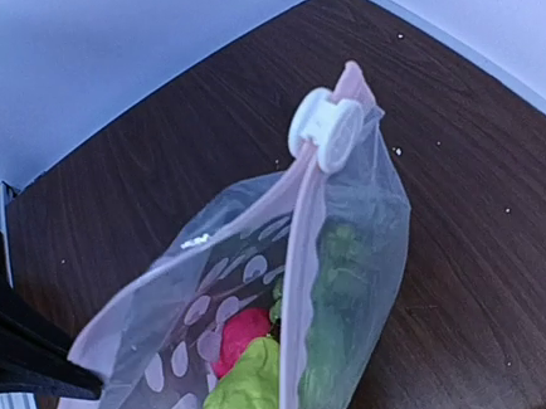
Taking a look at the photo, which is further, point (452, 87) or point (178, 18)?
point (178, 18)

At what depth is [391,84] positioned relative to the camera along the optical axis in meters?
0.517

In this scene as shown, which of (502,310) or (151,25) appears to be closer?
(502,310)

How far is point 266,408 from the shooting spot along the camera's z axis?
256 mm

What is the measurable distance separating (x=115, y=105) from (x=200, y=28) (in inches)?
7.77

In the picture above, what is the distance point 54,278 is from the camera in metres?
0.520

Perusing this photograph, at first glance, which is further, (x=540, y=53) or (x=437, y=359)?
(x=540, y=53)

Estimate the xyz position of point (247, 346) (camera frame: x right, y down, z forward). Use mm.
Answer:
(-20, 107, 309)

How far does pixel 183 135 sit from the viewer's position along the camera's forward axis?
0.583 meters

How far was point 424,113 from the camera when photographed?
0.478m

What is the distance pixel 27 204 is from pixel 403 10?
678mm

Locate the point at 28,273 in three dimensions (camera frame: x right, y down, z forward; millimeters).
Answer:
(-353, 96, 541)

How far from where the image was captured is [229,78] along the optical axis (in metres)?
0.619

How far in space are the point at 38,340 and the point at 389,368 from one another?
307 mm

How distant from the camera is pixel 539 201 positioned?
378 mm

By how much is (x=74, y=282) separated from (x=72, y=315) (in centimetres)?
4.5

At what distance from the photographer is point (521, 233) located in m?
0.369

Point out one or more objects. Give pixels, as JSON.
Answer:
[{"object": "zipper", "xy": [297, 290]}]
